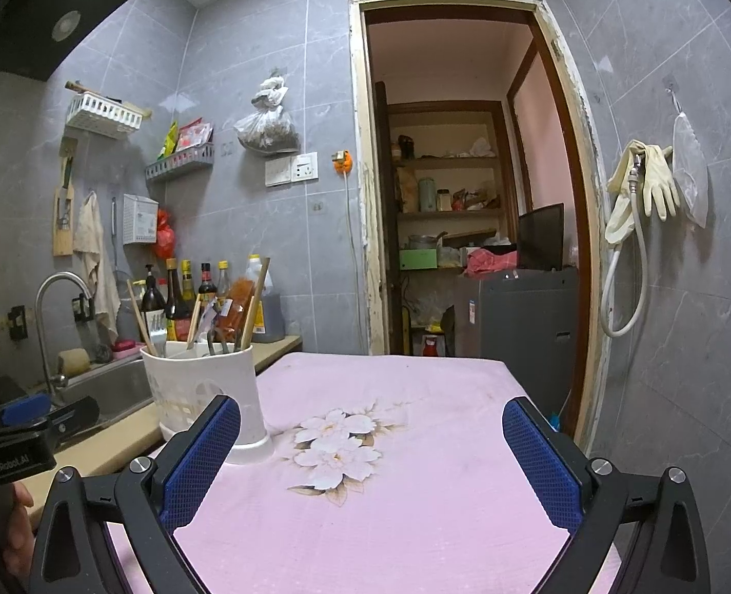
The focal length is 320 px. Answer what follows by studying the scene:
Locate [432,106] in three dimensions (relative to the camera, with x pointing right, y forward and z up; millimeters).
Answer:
(476, 1942, 1378)

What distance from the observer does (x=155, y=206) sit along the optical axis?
866 mm

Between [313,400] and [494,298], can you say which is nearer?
[313,400]

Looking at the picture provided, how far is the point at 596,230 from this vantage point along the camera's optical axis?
766mm

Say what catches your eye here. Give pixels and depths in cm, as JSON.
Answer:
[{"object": "pink-clothed table", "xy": [395, 503], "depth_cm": 23.6}, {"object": "open doorway", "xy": [472, 196], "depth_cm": 204.7}]

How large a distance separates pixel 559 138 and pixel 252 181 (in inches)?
53.58

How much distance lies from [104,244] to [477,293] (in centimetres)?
132.8

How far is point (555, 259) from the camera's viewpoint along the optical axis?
47.09 inches

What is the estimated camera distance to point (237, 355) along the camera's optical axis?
11.95 inches

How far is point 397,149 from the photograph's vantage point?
206.5 cm

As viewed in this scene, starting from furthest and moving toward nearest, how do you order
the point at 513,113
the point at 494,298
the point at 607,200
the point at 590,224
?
1. the point at 513,113
2. the point at 494,298
3. the point at 590,224
4. the point at 607,200

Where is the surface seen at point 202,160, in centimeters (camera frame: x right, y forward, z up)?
(-53.7, 87.6, 45.5)

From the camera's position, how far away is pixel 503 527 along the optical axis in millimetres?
184

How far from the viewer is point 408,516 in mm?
218

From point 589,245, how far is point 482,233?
124.5 cm

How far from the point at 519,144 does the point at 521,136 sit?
0.061 meters

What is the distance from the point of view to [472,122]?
6.543ft

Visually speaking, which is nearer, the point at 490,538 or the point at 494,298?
the point at 490,538
